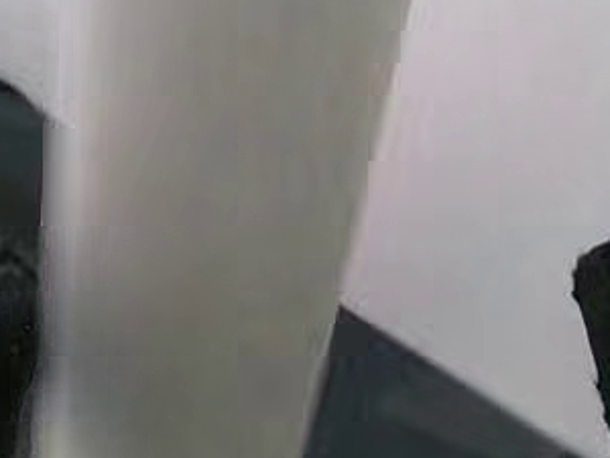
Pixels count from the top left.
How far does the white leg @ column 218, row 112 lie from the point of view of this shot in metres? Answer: ~0.072 meters
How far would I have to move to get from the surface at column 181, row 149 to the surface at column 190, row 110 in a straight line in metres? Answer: ~0.004 meters
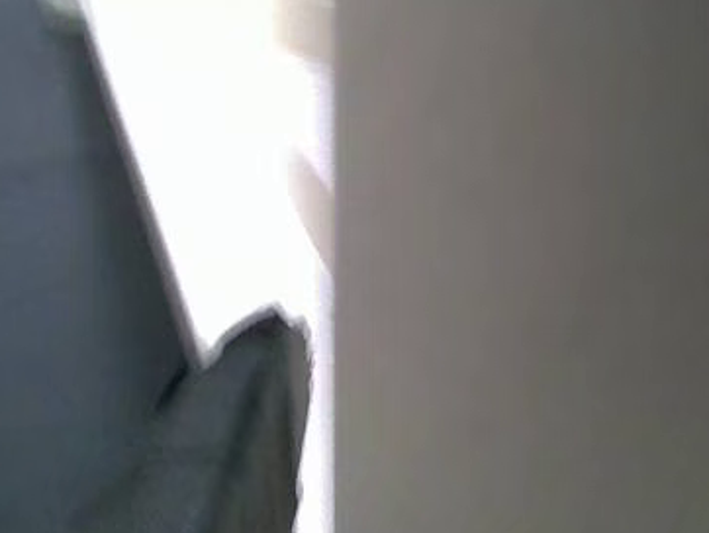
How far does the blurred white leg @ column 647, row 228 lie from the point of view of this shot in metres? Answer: ~0.054 meters
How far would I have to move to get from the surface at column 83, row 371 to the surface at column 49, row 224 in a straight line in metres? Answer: ~0.072 meters
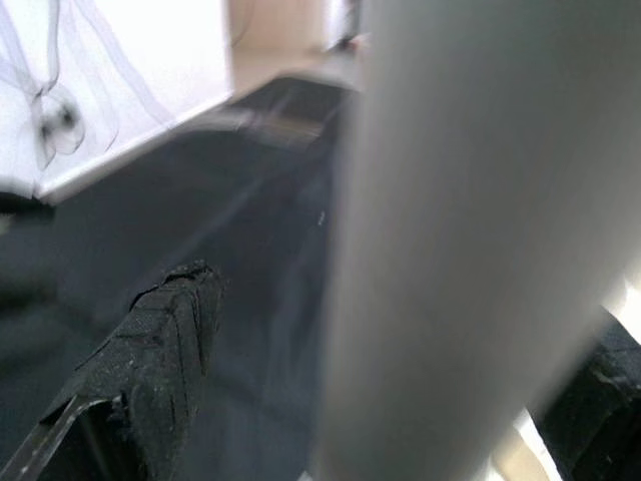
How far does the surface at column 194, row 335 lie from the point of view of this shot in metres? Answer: ~0.079 meters
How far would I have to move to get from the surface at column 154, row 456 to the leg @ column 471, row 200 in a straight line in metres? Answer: ~0.062 meters
